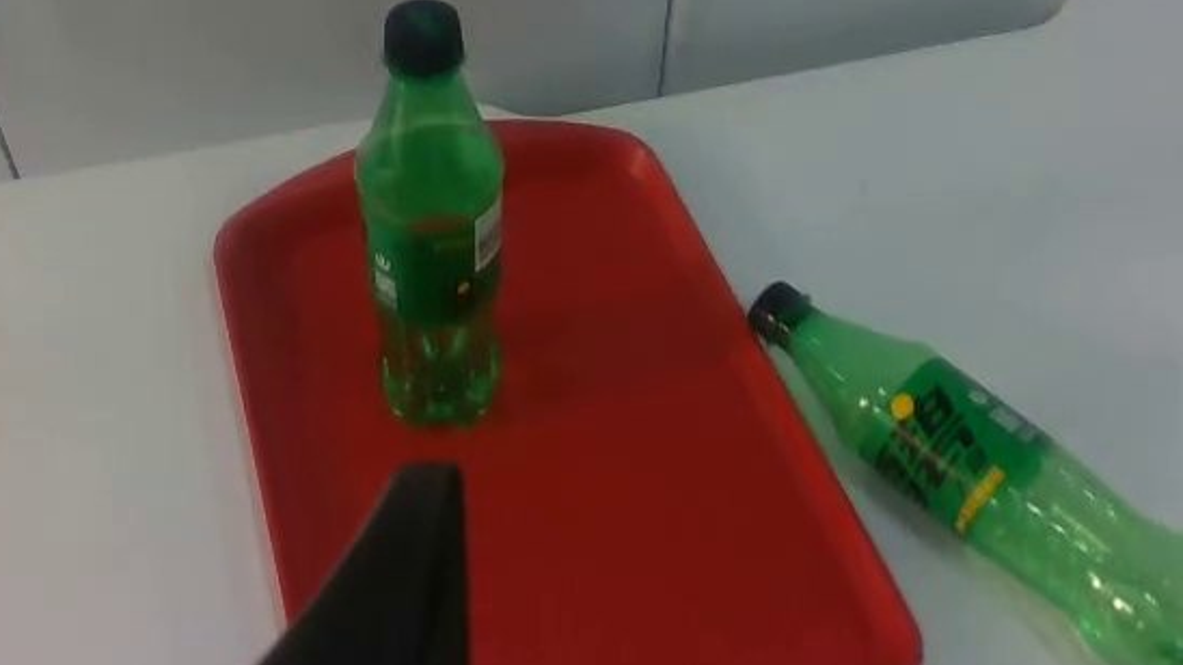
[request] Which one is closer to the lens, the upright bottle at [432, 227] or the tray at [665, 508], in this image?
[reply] The upright bottle
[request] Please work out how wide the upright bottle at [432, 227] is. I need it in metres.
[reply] 0.057 metres
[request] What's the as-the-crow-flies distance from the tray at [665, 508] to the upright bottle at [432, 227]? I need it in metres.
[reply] 0.190 metres
